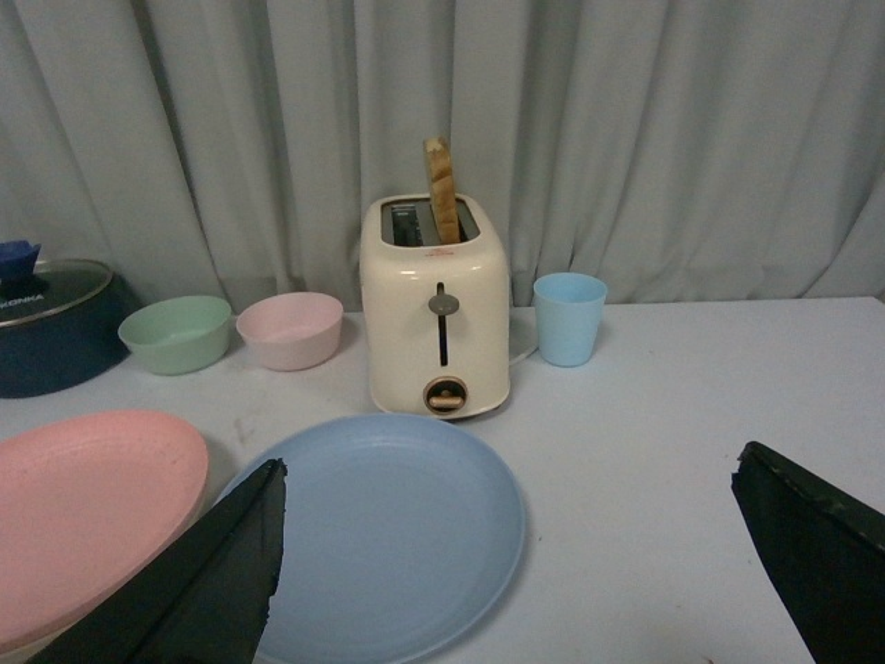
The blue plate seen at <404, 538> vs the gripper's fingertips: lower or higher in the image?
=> Lower.
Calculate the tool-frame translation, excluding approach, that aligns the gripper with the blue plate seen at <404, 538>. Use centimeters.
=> 3.7 centimeters to the left; 25.6 centimeters down.
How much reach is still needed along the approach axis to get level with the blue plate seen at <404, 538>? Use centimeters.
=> 19.7 centimeters.
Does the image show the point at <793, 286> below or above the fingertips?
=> Above.
